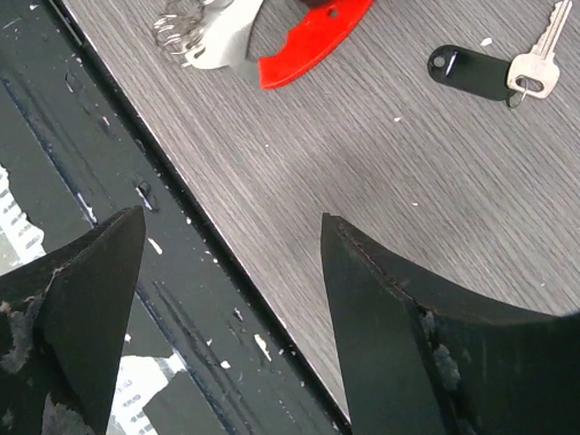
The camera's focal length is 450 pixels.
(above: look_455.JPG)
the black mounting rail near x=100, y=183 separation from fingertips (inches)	7.3
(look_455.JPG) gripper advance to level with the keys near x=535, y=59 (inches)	4.5
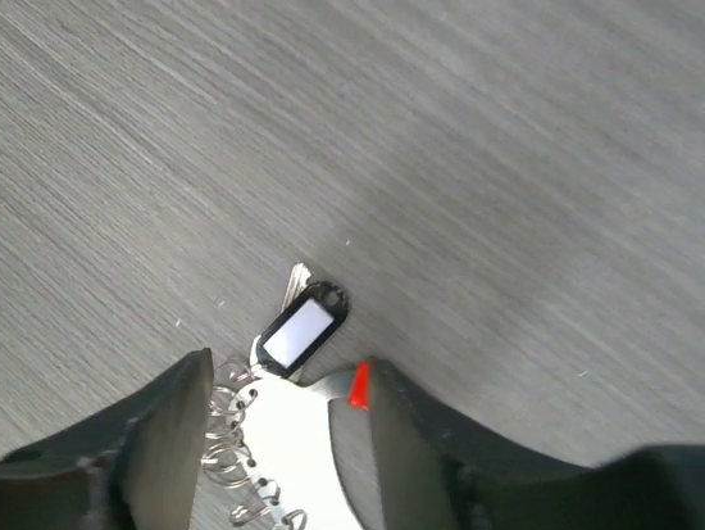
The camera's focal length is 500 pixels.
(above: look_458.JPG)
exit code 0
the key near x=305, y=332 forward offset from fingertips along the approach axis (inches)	1.9
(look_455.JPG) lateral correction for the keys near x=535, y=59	right
